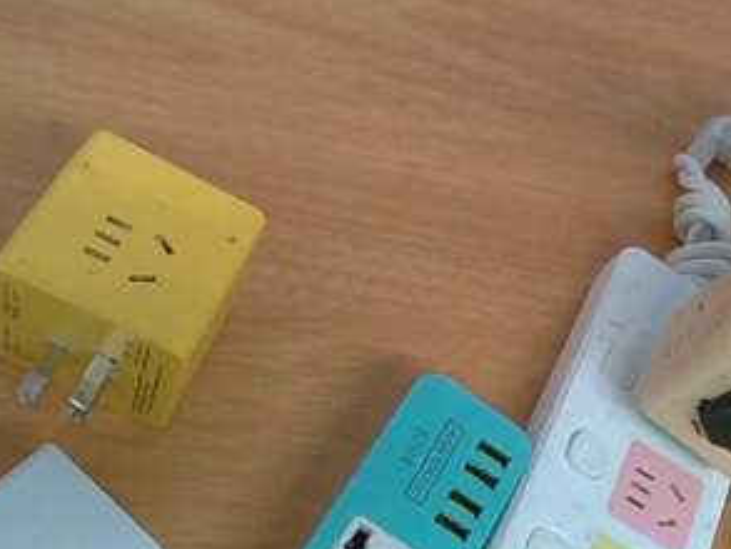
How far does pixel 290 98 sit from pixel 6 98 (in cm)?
10.7

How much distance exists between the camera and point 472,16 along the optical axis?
48.3 cm

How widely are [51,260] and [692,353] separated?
0.206 meters

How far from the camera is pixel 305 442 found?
34.9cm

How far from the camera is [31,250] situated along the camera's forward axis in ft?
0.958

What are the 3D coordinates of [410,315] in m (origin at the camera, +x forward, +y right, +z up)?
(0.388, 0.018, -0.016)

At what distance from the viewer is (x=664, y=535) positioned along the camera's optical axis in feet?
1.104

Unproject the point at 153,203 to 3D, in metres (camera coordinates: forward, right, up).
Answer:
(0.311, -0.063, 0.021)

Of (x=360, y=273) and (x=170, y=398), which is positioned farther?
(x=360, y=273)

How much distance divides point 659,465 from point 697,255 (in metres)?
0.108

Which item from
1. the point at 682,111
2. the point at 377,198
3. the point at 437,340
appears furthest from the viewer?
the point at 682,111

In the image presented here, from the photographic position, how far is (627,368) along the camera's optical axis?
14.48 inches

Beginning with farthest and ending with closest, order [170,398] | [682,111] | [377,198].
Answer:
[682,111], [377,198], [170,398]

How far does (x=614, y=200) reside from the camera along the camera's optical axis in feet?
1.482

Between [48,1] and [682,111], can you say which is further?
[682,111]

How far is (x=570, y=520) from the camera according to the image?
0.329m

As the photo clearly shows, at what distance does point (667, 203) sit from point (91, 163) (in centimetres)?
27.2

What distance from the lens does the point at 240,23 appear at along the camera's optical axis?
43.6cm

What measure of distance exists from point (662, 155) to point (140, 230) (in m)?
0.277

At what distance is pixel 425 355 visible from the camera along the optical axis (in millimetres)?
381

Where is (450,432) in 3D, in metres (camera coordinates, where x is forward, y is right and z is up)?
(0.333, 0.029, -0.054)

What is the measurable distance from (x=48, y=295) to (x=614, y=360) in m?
0.202
